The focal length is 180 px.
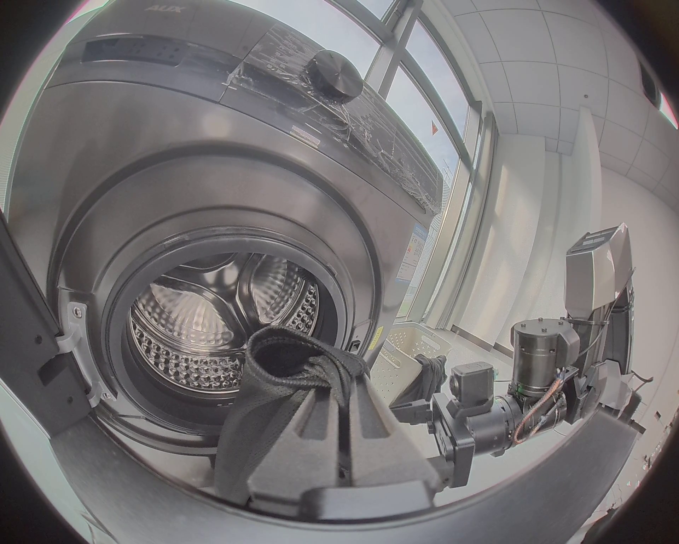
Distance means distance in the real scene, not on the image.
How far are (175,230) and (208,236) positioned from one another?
3.0cm

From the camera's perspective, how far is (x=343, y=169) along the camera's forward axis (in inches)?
7.16

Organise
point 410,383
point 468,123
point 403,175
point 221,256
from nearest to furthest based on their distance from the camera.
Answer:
point 403,175
point 221,256
point 410,383
point 468,123

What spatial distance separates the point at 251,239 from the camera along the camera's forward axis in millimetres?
158

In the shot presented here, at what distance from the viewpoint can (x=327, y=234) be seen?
0.214 metres

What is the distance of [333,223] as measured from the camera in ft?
0.693

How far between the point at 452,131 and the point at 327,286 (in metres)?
2.099

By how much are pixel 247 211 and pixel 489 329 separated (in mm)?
2632

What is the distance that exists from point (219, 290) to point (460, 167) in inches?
96.22

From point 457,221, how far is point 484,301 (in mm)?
1043

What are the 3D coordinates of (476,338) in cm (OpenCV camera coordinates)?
(173.2, 83.2, 189.1)

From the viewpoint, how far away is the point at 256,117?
0.375 ft

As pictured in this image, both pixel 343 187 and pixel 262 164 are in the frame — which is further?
pixel 343 187

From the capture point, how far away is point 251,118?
11.3 cm

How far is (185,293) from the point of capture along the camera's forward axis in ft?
1.202

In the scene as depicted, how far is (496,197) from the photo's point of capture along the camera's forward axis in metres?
1.753

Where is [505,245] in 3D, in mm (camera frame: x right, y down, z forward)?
(2004, -326, 1712)

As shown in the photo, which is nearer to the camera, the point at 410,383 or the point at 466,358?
the point at 410,383

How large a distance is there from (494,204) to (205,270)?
2799mm

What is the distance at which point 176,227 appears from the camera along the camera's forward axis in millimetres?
118

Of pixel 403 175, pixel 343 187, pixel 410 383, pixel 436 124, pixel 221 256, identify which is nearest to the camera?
pixel 343 187

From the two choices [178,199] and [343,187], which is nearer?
[178,199]

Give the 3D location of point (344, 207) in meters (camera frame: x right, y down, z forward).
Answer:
(0.007, -0.075, 0.206)
